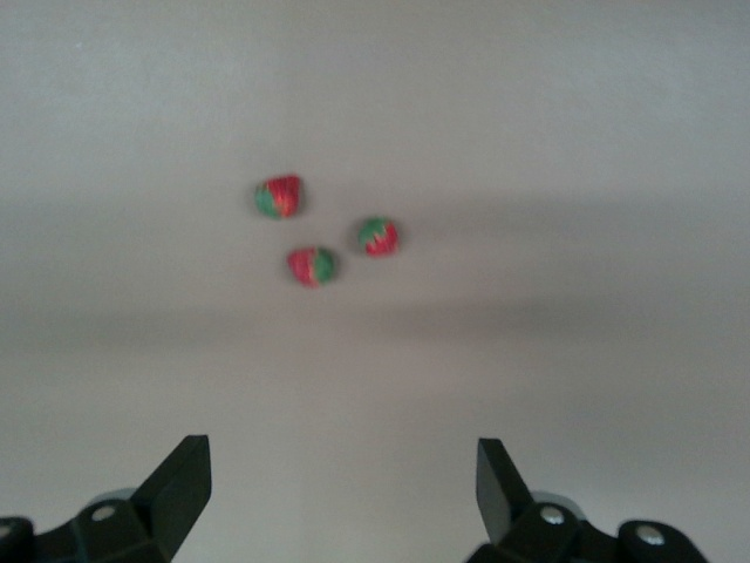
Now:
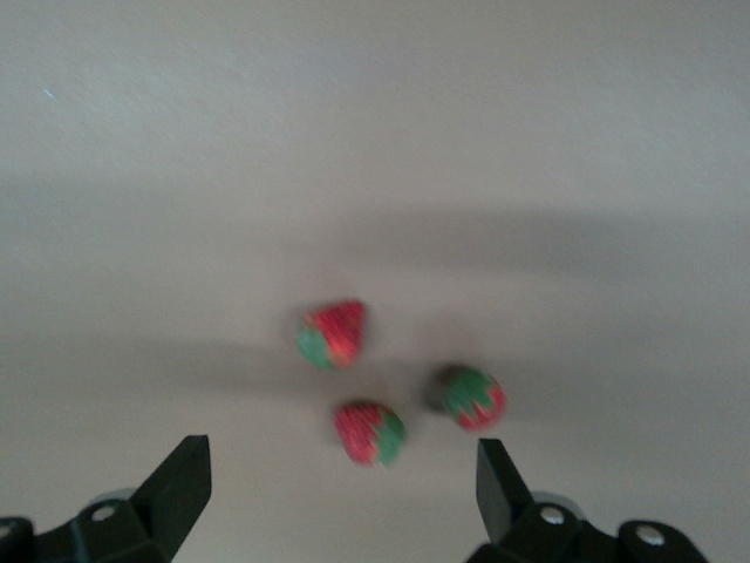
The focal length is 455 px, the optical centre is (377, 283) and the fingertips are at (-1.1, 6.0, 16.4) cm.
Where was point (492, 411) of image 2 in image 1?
[386, 240]
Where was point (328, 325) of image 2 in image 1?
[274, 188]
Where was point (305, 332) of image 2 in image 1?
[258, 193]
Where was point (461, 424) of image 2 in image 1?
[367, 250]
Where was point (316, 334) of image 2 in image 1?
[266, 194]
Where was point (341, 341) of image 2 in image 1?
[284, 197]
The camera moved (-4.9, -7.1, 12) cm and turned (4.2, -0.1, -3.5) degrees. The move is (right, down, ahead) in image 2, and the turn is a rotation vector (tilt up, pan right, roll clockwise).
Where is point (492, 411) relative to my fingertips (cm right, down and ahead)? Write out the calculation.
Same point in image 1: (386, 240)
Lens distortion: small
With the camera's turn undone = (386, 240) rotated by (-4.2, 0.1, 3.5) degrees = (388, 274)
Parallax in y = 274 - 411 = -137 px
Pixels from centre = 274 - 283 = -9 px
Depth = (focal length × move down - pixels from centre × move ahead) / parallax = (455 × (-7.1) - (-9) × 12) / (-137) = (-3230.5 - (-108)) / (-137) = -3122.5 / (-137) = 22.8 cm
Right of the camera = (x - centre x) × depth / focal length = (492 - 377) × 22.8 / 455 = 5.8 cm
Down from the camera = (y - centre y) × depth / focal length = (411 - 283) × 22.8 / 455 = 6.4 cm
From the fingertips = (right, down, depth) - fingertips = (5.8, 6.4, 22.8) - (-1.1, 6.0, 16.4) = (6.9, 0.4, 6.4) cm
If I closed now, would that point be between the fingertips? no
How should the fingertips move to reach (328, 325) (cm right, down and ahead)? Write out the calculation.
Same point in image 1: (274, 188)
Lens distortion: small
With the camera's turn undone = (274, 188) rotated by (-4.2, 0.1, 3.5) degrees = (281, 216)
Parallax in y = 216 - 325 = -109 px
Pixels from centre = 216 - 283 = -67 px
Depth = (focal length × move down - pixels from centre × move ahead) / parallax = (455 × (-7.1) - (-67) × 12) / (-109) = (-3230.5 - (-804)) / (-109) = -2426.5 / (-109) = 22.3 cm
Right of the camera = (x - centre x) × depth / focal length = (328 - 377) × 22.3 / 455 = -2.4 cm
Down from the camera = (y - centre y) × depth / focal length = (325 - 283) × 22.3 / 455 = 2.1 cm
From the fingertips = (right, down, depth) - fingertips = (-2.4, 2.1, 22.3) - (-1.1, 6.0, 16.4) = (-1.3, -3.9, 5.9) cm
If I closed now, would that point be between the fingertips? no
